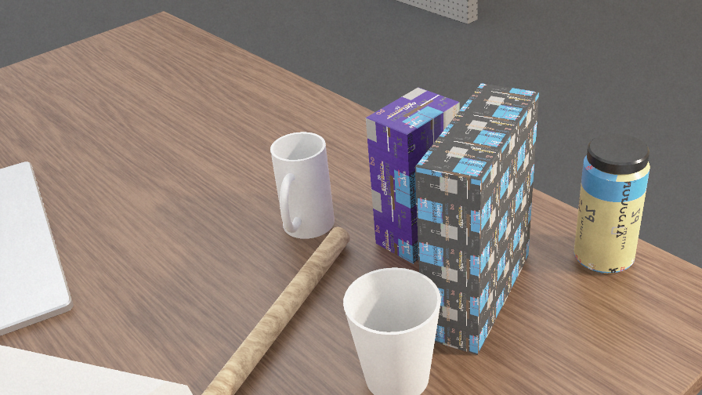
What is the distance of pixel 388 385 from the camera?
0.72 meters

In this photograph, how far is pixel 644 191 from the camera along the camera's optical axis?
79.9cm

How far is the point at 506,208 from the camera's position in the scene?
75.0 cm

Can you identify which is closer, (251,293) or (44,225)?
(251,293)

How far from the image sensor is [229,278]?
0.90 meters

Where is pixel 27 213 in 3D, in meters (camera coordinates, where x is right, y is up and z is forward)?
(-0.428, -0.021, 1.025)

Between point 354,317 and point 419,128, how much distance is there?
214 millimetres

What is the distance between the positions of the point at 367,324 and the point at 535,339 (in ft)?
0.57

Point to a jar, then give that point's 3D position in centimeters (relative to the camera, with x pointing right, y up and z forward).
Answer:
[611,202], at (26.7, -0.5, 79.4)

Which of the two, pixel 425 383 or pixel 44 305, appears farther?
pixel 44 305

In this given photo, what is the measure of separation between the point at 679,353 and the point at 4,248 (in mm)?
786

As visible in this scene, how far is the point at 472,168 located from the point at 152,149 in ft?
2.09

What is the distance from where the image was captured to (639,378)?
2.405 feet

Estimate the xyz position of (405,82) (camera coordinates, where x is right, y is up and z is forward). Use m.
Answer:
(0.196, 0.413, 2.789)

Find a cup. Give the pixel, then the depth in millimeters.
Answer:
(393, 312), 755 millimeters

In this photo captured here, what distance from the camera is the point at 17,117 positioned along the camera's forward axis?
1282 millimetres

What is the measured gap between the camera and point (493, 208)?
2.323 ft

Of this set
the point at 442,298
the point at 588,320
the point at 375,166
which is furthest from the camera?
the point at 375,166

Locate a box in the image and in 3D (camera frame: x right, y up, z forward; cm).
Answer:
(477, 210), at (11.0, -1.1, 67.1)

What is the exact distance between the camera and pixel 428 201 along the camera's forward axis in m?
0.69
